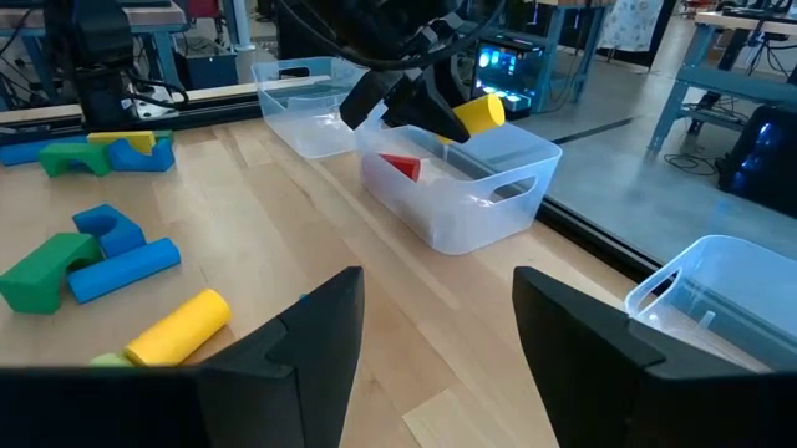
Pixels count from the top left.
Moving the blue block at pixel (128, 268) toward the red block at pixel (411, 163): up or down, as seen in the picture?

up

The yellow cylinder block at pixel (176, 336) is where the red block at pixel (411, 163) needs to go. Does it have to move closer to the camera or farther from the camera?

closer

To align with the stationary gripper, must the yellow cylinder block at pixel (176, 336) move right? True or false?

true

